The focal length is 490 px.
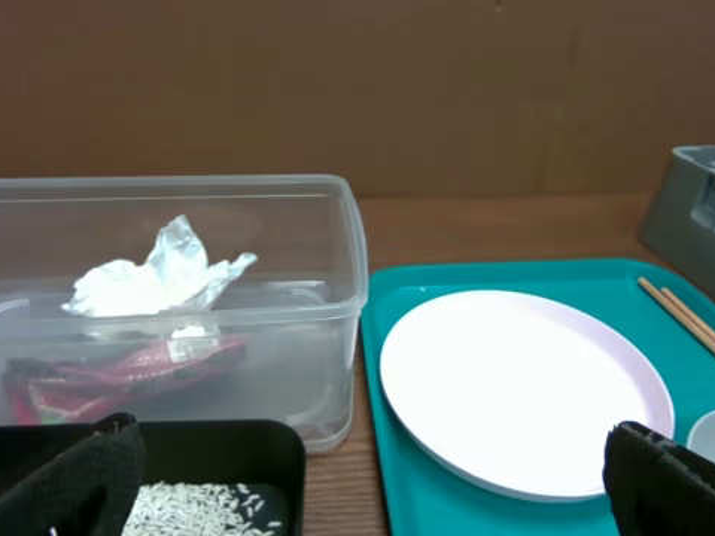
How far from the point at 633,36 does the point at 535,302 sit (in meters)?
0.382

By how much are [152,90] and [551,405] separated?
0.518 metres

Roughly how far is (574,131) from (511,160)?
0.084 m

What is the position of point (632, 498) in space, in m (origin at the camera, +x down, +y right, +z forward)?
(0.041, 0.049, 0.084)

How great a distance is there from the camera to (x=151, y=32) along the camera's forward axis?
51.8cm

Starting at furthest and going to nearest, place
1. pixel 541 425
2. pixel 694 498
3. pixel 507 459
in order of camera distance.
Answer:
1. pixel 541 425
2. pixel 507 459
3. pixel 694 498

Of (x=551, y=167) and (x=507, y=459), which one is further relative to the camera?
(x=551, y=167)

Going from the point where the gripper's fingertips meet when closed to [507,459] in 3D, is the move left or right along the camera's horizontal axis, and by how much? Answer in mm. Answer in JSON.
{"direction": "right", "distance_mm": 86}

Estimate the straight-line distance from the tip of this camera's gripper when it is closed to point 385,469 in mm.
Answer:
190

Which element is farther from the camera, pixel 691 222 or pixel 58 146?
pixel 58 146

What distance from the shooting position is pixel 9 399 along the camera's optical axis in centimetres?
25.0

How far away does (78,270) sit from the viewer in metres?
0.414

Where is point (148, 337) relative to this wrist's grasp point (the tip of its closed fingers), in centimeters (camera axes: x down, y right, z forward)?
(0.0, -10.5, 14.4)

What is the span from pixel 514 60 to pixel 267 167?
31.9 centimetres

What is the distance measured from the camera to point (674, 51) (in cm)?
55.8

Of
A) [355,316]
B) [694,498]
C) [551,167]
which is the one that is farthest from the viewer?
[551,167]

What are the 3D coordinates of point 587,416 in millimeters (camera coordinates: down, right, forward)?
(97, 151, 308)

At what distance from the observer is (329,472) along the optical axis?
0.921 ft

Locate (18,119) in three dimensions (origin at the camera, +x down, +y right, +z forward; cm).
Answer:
(-16.8, -38.5, 56.1)

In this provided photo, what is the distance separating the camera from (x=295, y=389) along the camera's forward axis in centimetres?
26.5

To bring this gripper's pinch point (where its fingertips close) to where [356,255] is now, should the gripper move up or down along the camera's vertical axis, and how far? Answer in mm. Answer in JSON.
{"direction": "up", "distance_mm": 41}

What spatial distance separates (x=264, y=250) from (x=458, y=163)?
309 millimetres

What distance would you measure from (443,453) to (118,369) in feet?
0.589

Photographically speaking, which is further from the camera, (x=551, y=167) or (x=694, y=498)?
(x=551, y=167)

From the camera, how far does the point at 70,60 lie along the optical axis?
0.530m

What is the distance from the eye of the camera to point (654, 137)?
610 mm

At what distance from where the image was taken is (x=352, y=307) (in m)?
0.244
